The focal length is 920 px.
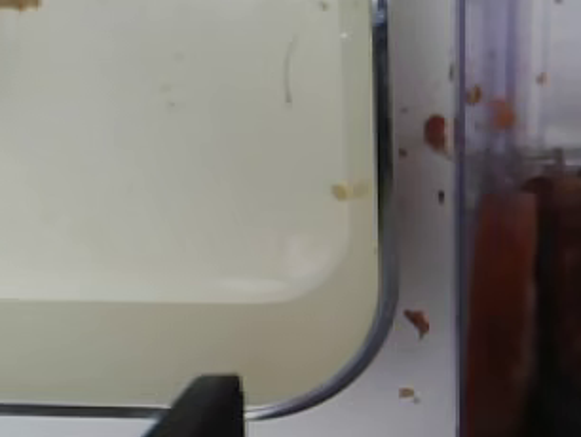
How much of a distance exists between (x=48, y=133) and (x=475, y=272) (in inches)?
3.81

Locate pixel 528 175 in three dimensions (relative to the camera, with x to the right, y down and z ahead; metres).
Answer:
(0.043, -0.008, 0.165)

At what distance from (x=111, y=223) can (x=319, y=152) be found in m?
0.04

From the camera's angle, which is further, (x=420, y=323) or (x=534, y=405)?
(x=420, y=323)

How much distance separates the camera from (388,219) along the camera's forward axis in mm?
156

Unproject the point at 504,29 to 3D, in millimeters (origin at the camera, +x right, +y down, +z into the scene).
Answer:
(37, -33, 158)

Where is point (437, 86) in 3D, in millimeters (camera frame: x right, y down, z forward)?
(26, -24, 165)

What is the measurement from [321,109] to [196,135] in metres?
0.03

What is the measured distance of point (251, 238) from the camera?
183mm

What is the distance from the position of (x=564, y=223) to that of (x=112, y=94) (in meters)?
0.09

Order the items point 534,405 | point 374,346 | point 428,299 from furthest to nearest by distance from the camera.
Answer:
point 428,299, point 374,346, point 534,405

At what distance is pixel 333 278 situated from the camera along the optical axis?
18.3 centimetres

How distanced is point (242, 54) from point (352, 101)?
21 millimetres

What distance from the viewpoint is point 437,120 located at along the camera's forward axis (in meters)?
0.17

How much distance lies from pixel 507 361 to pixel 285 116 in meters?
0.07

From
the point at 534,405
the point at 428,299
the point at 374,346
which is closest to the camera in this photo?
the point at 534,405

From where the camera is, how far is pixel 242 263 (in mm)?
186

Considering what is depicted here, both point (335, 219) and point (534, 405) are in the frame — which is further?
point (335, 219)

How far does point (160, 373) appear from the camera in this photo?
0.18 metres

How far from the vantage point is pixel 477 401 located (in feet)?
0.36

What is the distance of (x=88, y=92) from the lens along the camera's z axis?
0.18 m

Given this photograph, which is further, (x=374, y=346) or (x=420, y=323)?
(x=420, y=323)

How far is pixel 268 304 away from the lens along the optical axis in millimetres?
188
